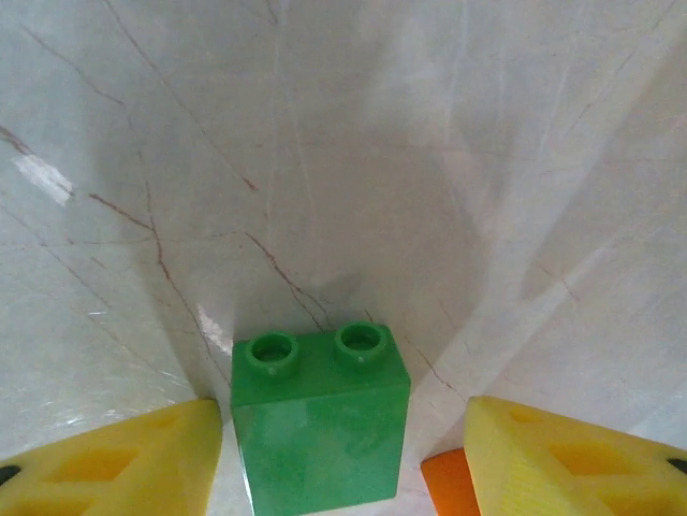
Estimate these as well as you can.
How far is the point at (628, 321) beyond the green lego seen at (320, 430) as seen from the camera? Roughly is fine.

24 mm.

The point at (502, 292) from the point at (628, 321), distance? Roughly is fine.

38 mm.

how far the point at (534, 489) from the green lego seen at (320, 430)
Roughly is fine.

35 mm.

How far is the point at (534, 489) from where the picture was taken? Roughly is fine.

62 mm.

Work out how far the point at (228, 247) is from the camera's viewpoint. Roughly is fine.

71 mm.

